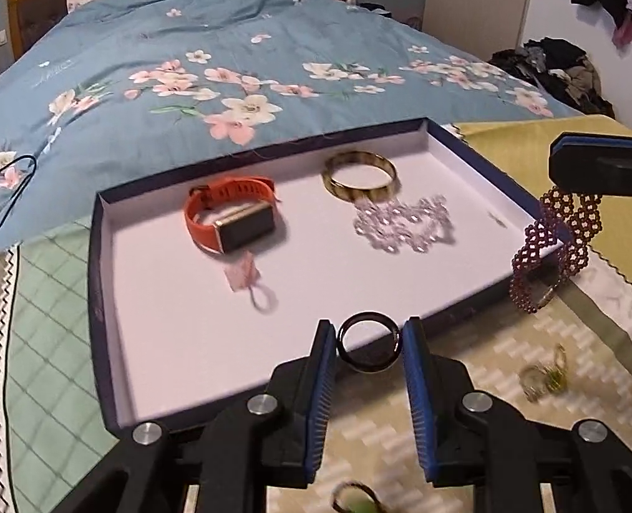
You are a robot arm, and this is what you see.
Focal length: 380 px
The shallow white-lined navy tray at <163, 330> lies at roughly 0.211 metres from the camera.
Comparing the patterned cloth at <488, 361> with the surface at <565, 129>, the object at greater depth is the surface at <565, 129>.
For the surface at <221, 74> versus the surface at <374, 34>, the deeper object is the surface at <374, 34>.
